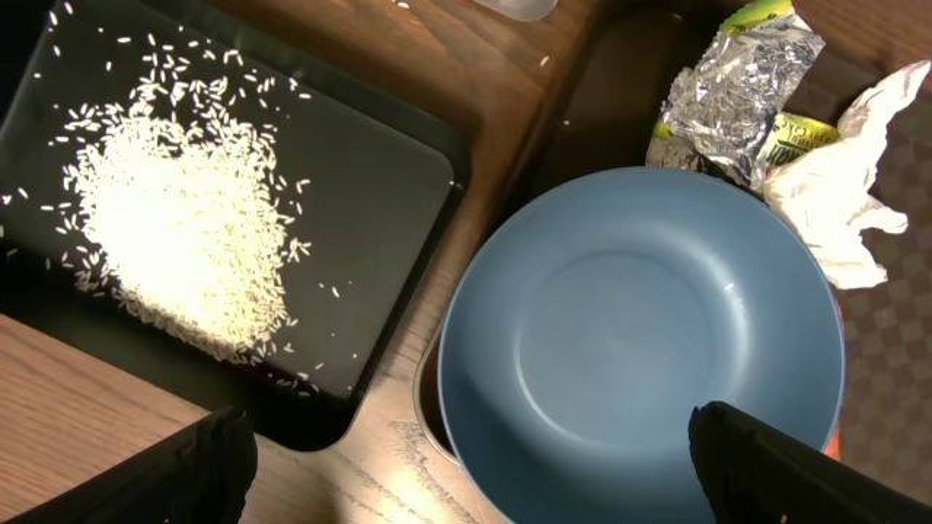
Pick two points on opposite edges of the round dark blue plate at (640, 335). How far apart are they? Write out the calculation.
Real size ≈ 19.7 cm
Edge pixels: (441, 345), (843, 345)
Apparent size = 843 − 441 = 402 px
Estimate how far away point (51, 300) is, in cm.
27.0
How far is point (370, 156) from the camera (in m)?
0.271
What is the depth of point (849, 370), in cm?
28.3
